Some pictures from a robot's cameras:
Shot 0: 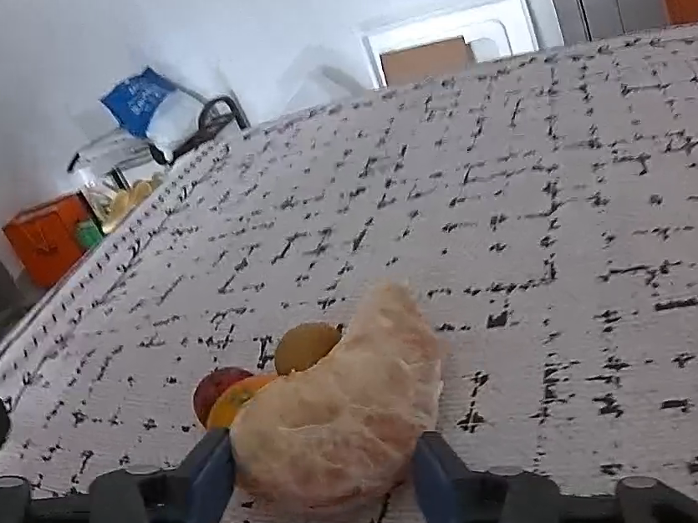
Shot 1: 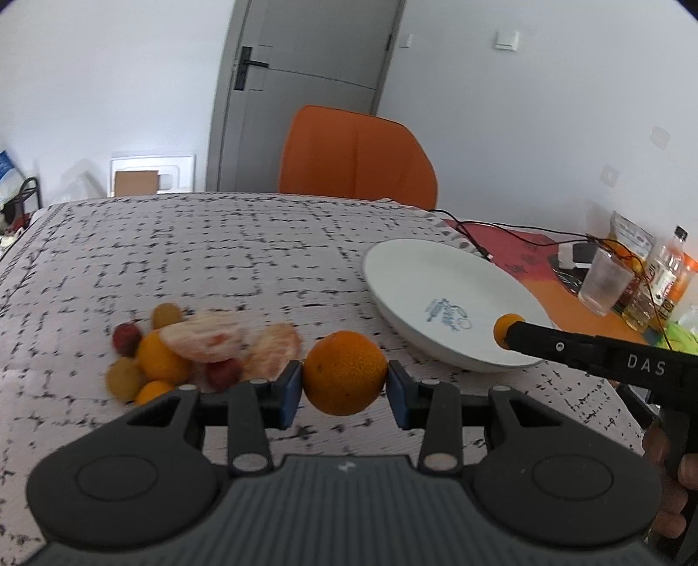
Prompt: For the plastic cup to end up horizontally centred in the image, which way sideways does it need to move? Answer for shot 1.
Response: Left

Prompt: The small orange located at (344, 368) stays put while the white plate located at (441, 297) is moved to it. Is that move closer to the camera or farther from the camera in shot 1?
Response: Closer

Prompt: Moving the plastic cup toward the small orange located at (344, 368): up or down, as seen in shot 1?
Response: Down

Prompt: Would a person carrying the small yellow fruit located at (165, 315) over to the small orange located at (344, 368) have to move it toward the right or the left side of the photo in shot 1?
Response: Right

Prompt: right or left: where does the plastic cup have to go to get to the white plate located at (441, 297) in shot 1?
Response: Left

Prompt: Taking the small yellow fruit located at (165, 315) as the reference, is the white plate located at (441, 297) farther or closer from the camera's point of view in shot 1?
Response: Farther

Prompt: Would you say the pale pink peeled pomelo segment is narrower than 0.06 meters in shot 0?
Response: Yes

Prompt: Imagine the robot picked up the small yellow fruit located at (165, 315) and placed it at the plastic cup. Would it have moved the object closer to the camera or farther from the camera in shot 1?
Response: Farther

